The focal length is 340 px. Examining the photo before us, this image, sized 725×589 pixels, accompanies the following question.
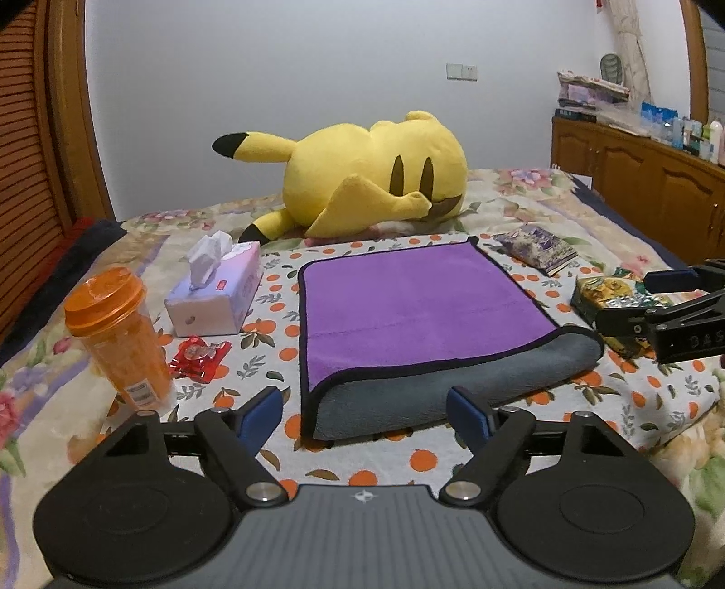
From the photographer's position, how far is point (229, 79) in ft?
4.065

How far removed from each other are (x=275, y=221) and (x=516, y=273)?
0.480 metres

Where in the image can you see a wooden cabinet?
(643,176)

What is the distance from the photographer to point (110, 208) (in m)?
1.397

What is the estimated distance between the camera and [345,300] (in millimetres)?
423

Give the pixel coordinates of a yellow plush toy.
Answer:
(376,176)

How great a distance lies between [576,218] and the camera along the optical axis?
713mm

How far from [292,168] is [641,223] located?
146.1cm

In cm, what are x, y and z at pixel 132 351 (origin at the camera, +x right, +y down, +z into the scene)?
(-19.7, 3.1, 23.4)

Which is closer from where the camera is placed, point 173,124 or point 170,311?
point 170,311

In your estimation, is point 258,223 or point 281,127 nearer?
point 258,223

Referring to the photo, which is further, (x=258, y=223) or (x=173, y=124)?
(x=173, y=124)

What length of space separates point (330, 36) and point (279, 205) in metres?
1.086

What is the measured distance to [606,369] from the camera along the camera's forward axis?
0.288 m

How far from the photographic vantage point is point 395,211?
591 millimetres

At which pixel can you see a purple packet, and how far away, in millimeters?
[537, 244], 483 millimeters

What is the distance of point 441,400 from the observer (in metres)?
0.264

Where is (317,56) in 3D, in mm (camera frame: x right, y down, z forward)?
(-234, -1229, 1249)

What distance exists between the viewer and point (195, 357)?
327 mm

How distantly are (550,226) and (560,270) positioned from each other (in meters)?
0.235

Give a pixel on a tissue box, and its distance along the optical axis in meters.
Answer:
[217,290], 0.360 meters

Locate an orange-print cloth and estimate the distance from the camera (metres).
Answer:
(272, 308), 0.427 metres

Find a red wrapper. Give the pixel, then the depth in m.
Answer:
(199, 358), 0.327 m
